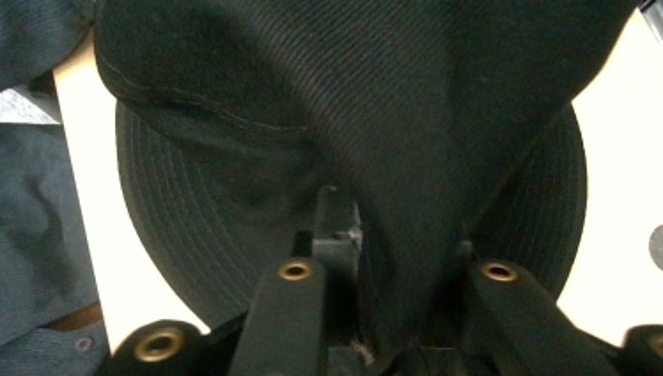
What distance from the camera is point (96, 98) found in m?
0.388

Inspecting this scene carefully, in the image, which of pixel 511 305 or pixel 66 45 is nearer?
pixel 511 305

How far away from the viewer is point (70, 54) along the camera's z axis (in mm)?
388

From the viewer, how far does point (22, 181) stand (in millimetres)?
397

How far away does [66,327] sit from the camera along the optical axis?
0.344m

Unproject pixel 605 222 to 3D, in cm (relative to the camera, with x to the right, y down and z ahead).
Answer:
(25.6, 3.2, 35.4)

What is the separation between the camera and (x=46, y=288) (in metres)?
0.350

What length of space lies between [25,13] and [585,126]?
1.723 ft

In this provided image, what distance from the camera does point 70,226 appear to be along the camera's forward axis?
39.0 centimetres

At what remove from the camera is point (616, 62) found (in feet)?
1.267

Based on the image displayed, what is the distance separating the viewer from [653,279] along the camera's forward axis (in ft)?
1.124

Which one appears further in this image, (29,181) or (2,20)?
(29,181)

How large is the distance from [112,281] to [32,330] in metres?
0.072

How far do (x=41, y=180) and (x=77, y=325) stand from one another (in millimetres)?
161

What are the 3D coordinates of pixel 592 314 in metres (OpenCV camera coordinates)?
(0.235, 0.114, 0.338)

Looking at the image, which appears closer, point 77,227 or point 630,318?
point 630,318

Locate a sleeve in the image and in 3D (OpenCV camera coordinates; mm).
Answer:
(15,222), at (-302, 33, 368)

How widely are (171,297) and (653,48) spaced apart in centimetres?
53.2

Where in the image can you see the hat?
[360,96]
